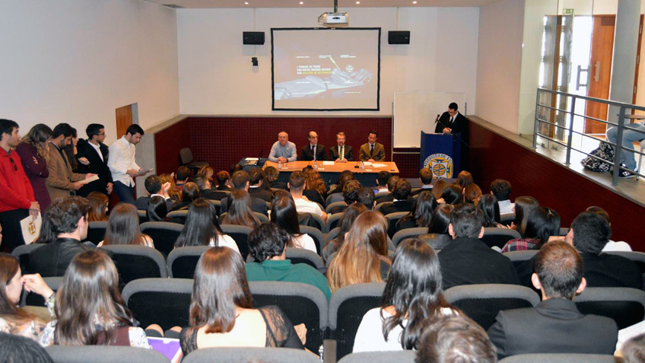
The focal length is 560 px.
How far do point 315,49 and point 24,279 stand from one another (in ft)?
30.0

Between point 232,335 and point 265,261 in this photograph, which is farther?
point 265,261

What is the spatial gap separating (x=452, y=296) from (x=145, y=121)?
7847 millimetres

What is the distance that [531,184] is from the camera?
25.1 feet

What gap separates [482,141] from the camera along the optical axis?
32.5 feet

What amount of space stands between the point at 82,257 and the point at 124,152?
5394mm

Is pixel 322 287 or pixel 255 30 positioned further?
pixel 255 30

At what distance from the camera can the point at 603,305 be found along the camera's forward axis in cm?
268

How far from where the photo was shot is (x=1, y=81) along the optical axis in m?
5.29

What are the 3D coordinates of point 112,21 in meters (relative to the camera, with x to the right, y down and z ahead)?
(-3.01, -2.29, 8.02)

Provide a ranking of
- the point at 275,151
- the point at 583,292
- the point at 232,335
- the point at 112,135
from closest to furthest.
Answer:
1. the point at 232,335
2. the point at 583,292
3. the point at 112,135
4. the point at 275,151

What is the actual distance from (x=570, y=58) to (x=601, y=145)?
7.64 ft

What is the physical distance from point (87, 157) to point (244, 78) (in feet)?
16.0

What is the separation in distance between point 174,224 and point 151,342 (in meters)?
1.76

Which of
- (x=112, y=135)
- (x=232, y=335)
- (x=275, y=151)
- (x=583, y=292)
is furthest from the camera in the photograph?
(x=275, y=151)

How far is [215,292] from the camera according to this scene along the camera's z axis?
2256mm

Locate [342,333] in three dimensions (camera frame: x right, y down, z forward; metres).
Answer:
(0.10, 0.76, 2.79)

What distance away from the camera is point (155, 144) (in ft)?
30.6

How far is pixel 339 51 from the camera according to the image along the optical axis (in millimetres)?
11078

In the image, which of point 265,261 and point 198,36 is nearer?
point 265,261

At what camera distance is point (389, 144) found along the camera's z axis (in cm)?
1143

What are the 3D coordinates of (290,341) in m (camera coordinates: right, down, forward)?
(-0.13, 0.66, 2.32)

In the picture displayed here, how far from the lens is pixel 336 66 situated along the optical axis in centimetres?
1117
